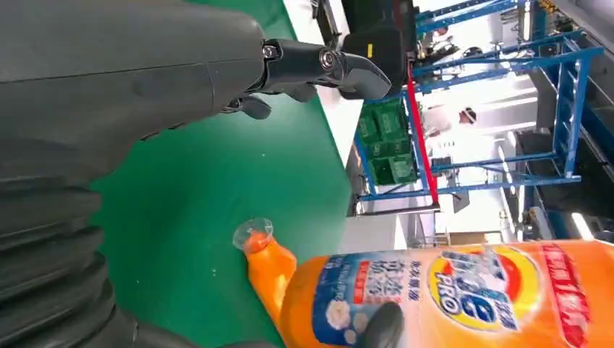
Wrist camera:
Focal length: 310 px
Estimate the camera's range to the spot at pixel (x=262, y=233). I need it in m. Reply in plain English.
Looks like 0.487 metres.
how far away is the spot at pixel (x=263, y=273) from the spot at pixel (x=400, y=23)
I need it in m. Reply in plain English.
The distance is about 1.567 metres.
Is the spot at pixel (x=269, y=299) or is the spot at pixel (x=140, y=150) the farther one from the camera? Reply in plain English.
I think the spot at pixel (x=269, y=299).
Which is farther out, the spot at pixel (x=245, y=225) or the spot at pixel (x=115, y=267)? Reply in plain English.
The spot at pixel (x=245, y=225) is farther.
